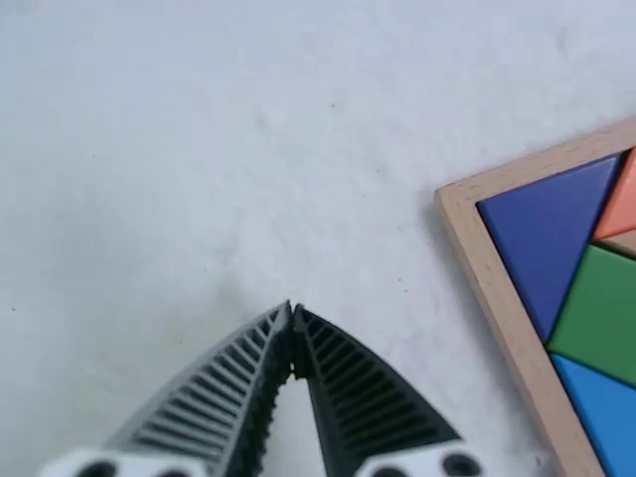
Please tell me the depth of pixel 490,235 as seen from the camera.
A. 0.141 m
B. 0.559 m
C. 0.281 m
A. 0.141 m
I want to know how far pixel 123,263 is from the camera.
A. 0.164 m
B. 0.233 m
A. 0.164 m
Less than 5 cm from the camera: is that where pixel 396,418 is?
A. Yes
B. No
B. No
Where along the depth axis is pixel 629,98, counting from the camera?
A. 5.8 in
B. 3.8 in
A. 5.8 in
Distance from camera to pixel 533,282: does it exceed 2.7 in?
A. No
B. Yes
B. Yes
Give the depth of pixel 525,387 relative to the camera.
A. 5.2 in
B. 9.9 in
A. 5.2 in
